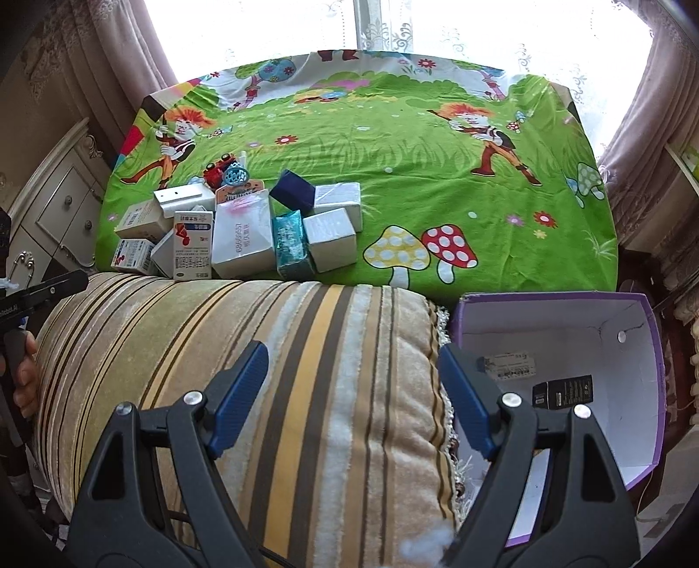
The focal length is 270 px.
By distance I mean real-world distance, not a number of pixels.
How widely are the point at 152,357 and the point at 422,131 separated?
448 millimetres

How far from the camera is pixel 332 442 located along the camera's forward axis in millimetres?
106

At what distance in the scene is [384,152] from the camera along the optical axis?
352 millimetres

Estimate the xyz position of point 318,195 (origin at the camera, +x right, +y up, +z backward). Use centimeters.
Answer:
(-3.5, 7.5, -25.8)

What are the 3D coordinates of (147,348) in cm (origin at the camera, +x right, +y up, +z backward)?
(-14.0, -5.2, -13.7)

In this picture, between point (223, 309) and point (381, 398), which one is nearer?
point (381, 398)

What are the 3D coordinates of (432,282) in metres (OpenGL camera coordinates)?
(0.074, -0.010, -0.245)

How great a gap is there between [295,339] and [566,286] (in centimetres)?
27.6

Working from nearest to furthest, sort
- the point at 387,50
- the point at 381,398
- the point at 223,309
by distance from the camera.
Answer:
the point at 381,398
the point at 223,309
the point at 387,50

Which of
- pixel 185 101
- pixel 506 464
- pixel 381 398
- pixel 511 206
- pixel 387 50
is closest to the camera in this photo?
pixel 506 464

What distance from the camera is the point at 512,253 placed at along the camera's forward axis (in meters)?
0.253

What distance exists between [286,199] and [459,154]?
25.5 cm

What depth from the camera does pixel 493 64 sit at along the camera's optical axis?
1.633ft

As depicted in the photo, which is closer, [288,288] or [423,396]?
[423,396]

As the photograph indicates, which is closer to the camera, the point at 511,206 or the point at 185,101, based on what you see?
the point at 511,206

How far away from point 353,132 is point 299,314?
1.091ft

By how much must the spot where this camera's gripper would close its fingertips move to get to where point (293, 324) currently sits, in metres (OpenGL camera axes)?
(-0.039, 0.004, -0.034)

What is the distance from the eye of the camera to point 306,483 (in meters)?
0.089

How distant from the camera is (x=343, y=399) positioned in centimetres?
12.5

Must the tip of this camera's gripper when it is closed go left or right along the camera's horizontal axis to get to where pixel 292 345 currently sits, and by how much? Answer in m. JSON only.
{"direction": "left", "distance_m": 0.036}

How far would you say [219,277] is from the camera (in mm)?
250

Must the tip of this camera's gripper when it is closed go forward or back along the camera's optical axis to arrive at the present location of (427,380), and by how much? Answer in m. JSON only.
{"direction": "forward", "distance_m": 0.023}

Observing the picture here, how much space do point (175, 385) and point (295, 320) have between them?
3.42 inches

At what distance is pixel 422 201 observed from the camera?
0.299 m

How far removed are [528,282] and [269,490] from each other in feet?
0.904

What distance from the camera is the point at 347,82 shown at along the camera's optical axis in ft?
1.714

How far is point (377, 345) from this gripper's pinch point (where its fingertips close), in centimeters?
3.2
